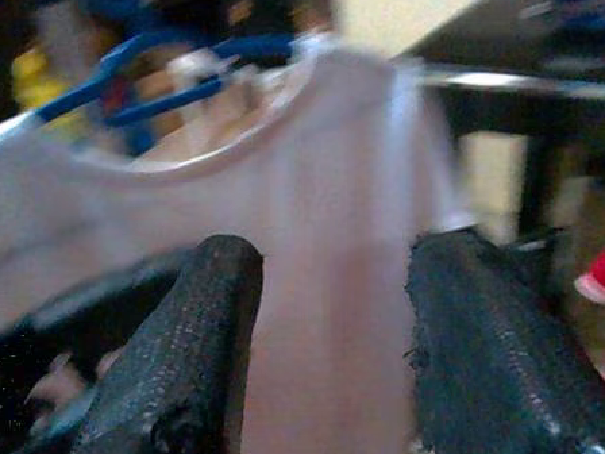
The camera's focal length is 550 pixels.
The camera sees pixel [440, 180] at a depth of 41.1 cm.
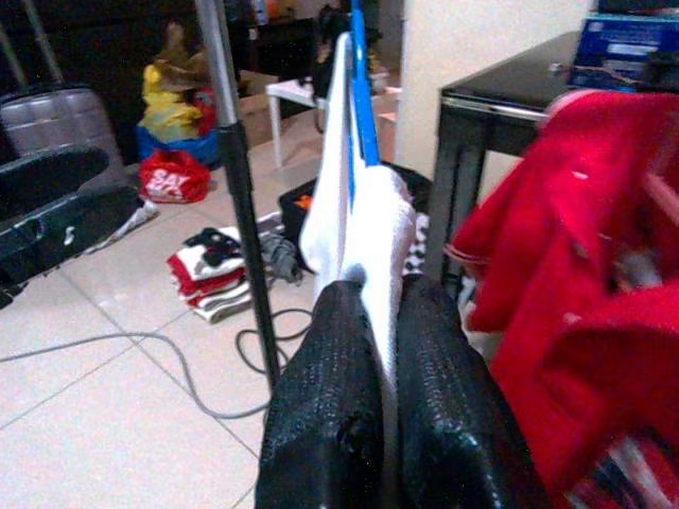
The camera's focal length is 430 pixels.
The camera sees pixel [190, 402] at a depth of 106.0 cm.
